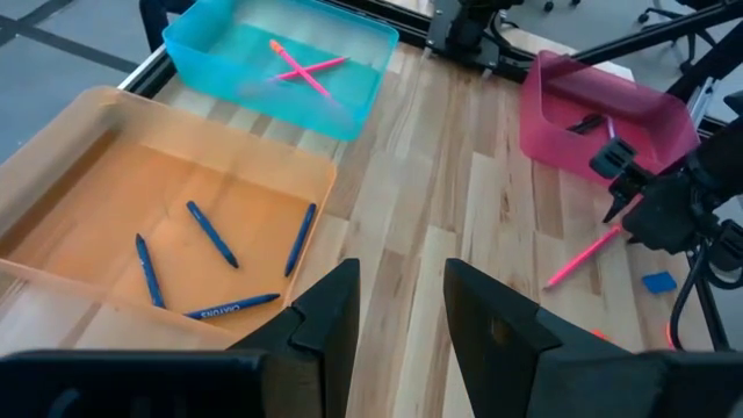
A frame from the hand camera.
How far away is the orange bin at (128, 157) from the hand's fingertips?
About 41.0 centimeters.
